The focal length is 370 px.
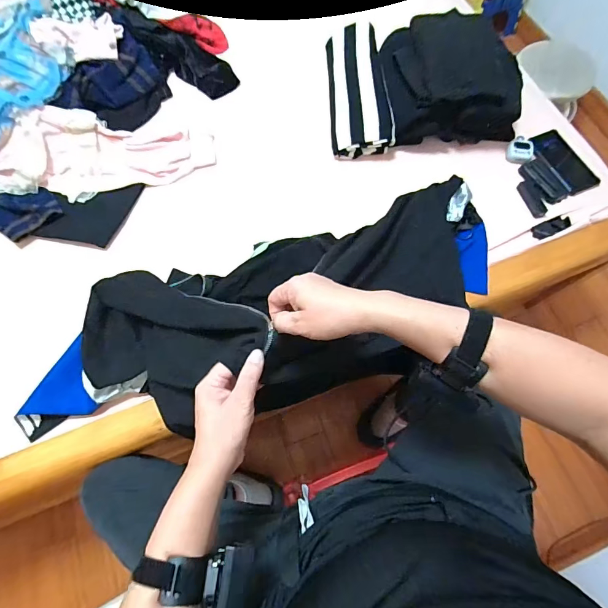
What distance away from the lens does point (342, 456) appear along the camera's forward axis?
1.085m

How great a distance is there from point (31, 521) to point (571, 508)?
1461mm

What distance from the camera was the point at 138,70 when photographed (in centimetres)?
85.2

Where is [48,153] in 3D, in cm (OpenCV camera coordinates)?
(-54.4, -32.1, 78.3)

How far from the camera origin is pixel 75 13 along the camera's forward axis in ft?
2.817

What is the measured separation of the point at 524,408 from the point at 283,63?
3.175ft

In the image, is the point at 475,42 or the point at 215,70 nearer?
the point at 475,42

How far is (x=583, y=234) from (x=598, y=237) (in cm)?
3.9

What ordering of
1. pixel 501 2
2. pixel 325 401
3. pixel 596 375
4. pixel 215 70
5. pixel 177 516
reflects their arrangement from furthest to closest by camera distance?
1. pixel 501 2
2. pixel 325 401
3. pixel 215 70
4. pixel 177 516
5. pixel 596 375

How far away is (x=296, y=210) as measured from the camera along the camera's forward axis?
2.602 feet

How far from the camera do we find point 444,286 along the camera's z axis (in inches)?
26.29

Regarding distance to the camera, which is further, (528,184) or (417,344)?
(528,184)

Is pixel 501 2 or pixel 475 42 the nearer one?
pixel 475 42

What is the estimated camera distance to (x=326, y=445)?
3.609 feet

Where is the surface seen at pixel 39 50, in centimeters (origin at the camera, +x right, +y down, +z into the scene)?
(-55.8, -53.5, 77.5)

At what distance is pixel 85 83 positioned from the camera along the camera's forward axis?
2.681 ft

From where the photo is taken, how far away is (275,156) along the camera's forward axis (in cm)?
84.7

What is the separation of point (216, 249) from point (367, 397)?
0.616 metres

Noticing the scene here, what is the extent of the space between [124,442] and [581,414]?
61.7 centimetres

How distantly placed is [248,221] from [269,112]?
0.306 meters

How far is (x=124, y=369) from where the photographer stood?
2.073ft

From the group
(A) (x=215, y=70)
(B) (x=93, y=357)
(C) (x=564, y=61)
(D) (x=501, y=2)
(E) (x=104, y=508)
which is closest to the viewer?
(E) (x=104, y=508)

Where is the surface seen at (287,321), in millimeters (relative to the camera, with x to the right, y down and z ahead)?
(-19, 19, 407)
